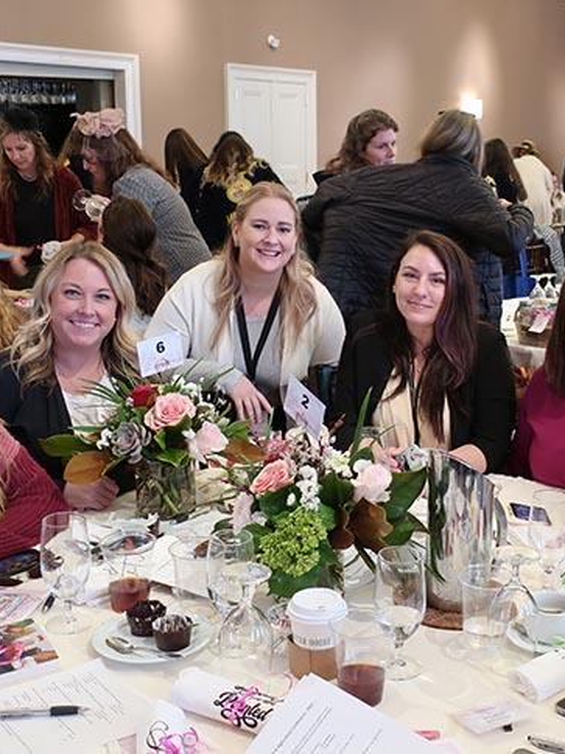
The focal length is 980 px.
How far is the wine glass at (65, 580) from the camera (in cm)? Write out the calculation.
Opposite edges: (60, 512), (71, 634)
Physical size across the line of sight ~ 22.2 cm
Size in pixels = sqrt((71 - 60)**2 + (634 - 512)**2) = 122 px
Distance = focal length * physical size / size in pixels = 980 * 22.2 / 122 = 178.3 cm
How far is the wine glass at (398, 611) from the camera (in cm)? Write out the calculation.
Opposite edges: (401, 544), (401, 680)
Physical size across the line of sight ~ 21.9 cm
Size in pixels = 680 - 544 = 136 px
Distance = focal length * physical size / size in pixels = 980 * 21.9 / 136 = 157.8 cm
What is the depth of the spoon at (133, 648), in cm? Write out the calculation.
Opposite edges: (104, 642), (188, 649)
Physical size across the line of sight ~ 14.0 cm
Size in pixels = sqrt((188 - 104)**2 + (649 - 642)**2) = 84 px
Distance = focal length * physical size / size in pixels = 980 * 14.0 / 84 = 163.3 cm
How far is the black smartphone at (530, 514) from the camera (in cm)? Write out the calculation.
Opposite edges: (509, 504), (551, 523)
Physical size across the line of sight ~ 10.5 cm
Size in pixels = sqrt((551 - 509)**2 + (523 - 504)**2) = 46 px
Distance = focal length * physical size / size in pixels = 980 * 10.5 / 46 = 223.7 cm
